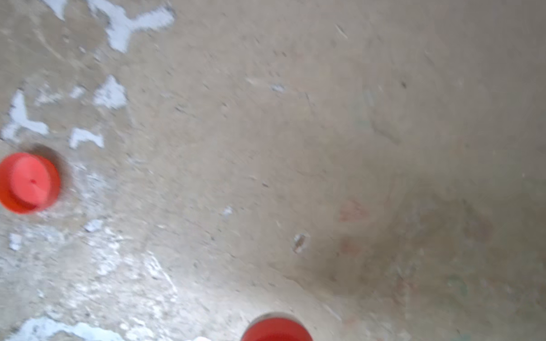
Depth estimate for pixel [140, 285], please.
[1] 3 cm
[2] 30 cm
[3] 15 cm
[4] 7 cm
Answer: 3
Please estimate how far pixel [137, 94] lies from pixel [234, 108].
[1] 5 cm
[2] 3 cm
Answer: 1
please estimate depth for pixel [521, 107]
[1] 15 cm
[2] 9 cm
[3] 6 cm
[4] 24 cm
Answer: 1
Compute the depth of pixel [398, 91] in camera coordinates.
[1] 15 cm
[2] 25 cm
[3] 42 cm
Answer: 1
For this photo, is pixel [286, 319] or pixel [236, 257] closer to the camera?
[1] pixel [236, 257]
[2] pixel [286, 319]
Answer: 2
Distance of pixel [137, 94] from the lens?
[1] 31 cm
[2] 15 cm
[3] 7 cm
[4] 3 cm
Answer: 2
